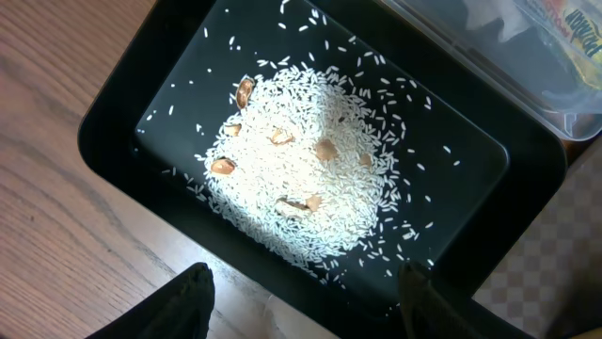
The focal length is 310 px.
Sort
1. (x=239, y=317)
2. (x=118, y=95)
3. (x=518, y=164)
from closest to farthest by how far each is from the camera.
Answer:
1. (x=118, y=95)
2. (x=518, y=164)
3. (x=239, y=317)

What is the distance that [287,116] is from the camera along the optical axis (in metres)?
0.23

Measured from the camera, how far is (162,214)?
198 millimetres

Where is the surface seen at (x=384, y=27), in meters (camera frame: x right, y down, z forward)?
(0.054, -0.096, 0.205)

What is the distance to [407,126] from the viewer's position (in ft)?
0.75

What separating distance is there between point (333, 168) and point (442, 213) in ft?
0.30

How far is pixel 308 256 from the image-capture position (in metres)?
0.24

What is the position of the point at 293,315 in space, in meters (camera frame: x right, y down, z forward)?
(-0.008, 0.119, 0.249)

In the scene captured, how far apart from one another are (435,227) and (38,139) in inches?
12.42

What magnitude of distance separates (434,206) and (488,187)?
0.04 meters

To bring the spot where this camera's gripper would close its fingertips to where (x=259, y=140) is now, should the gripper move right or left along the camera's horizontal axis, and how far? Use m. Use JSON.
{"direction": "left", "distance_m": 0.032}

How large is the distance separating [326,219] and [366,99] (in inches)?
3.75

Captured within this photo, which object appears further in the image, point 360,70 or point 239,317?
point 239,317

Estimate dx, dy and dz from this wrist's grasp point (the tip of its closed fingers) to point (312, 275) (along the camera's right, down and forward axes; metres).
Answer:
(0.008, 0.049, 0.146)

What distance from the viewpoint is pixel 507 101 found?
0.20 m

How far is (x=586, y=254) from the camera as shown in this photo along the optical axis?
0.778ft

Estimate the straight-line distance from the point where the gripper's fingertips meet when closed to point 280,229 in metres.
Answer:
0.14

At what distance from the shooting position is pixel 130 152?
231 millimetres

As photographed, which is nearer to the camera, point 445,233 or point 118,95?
point 118,95

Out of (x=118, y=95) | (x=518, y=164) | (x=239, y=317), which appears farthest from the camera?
(x=239, y=317)

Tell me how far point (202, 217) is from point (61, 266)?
130 mm

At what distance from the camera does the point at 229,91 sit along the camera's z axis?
0.23 metres

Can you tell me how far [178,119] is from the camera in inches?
9.04

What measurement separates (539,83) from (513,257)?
133 millimetres

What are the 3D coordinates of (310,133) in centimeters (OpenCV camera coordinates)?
(0.5, -2.8, 22.8)

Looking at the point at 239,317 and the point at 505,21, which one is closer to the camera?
the point at 505,21

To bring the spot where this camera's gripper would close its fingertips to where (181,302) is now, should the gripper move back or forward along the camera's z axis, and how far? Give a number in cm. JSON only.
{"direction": "back", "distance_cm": 2.2}
